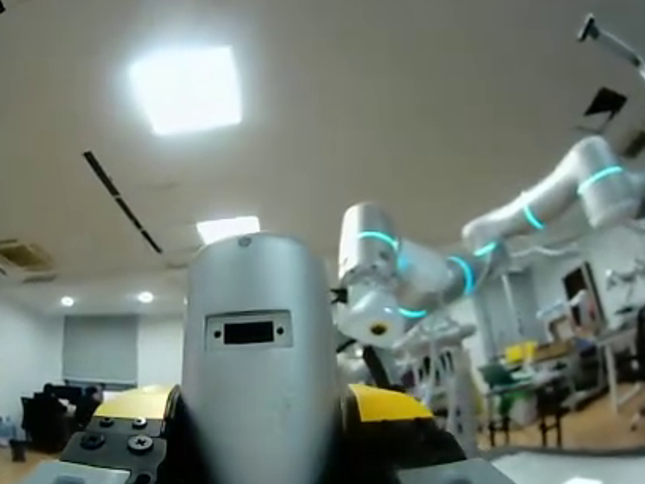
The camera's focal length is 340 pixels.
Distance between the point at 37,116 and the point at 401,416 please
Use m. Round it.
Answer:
Roughly 2.5 m.
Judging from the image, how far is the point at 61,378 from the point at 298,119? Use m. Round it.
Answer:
Roughly 5.8 m.
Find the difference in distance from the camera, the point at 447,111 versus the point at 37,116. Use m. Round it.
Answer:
Roughly 0.8 m.
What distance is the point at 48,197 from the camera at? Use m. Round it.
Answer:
Roughly 2.2 m.
